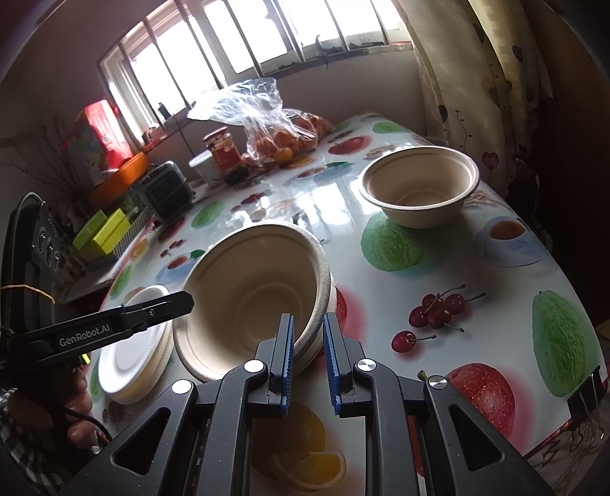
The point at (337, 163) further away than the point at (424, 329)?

yep

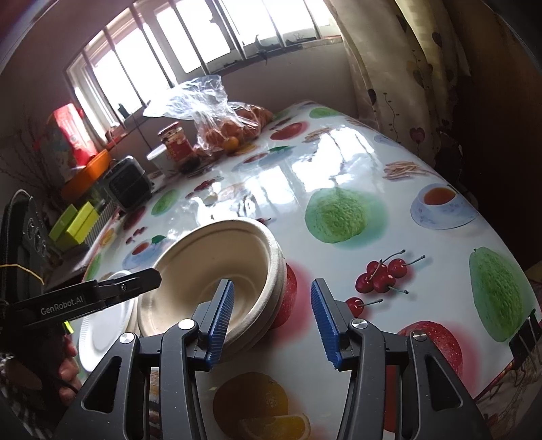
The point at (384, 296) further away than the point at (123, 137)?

nope

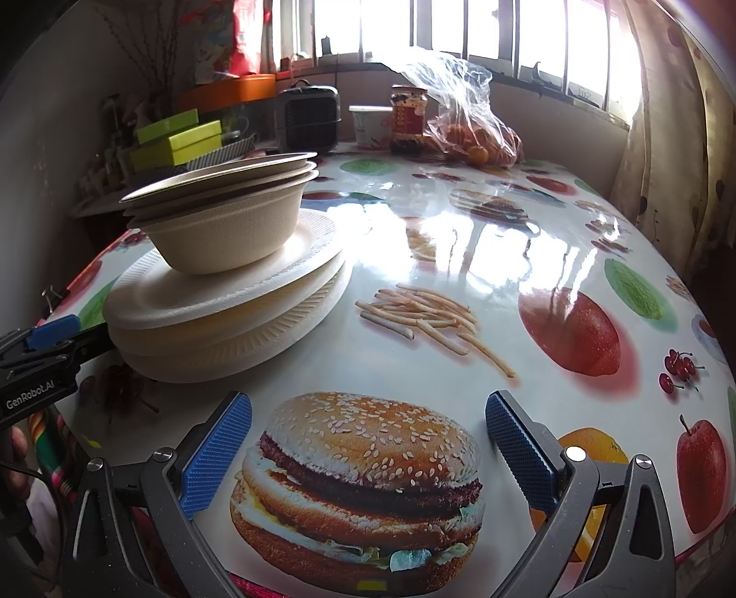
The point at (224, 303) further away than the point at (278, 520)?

yep

